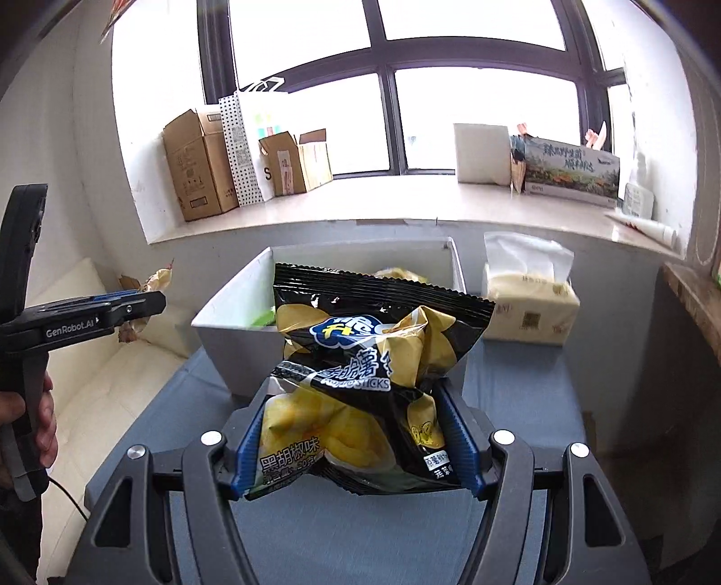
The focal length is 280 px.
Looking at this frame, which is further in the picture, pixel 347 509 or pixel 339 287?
pixel 347 509

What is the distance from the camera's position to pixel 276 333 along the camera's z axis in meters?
0.24

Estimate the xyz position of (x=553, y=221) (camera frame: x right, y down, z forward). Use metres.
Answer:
(0.348, -0.158, 0.377)

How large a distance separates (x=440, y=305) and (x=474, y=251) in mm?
364

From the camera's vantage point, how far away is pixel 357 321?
0.358 ft

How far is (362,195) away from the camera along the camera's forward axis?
64.7cm

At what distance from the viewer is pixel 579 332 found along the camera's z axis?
0.41 m

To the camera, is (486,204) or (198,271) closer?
(486,204)

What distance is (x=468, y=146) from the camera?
0.61m

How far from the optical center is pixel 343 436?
83 mm

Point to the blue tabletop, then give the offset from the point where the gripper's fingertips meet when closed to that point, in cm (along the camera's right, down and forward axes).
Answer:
(514, 387), offset (18.7, 5.4, 15.2)

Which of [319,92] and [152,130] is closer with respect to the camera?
[152,130]

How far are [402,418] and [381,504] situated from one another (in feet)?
0.61

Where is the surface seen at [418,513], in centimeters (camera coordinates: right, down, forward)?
(5.5, 17.6, 19.0)

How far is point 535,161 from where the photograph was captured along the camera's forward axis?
507mm

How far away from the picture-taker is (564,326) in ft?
0.97

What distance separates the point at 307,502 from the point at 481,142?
83.0cm

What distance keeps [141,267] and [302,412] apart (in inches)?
44.73
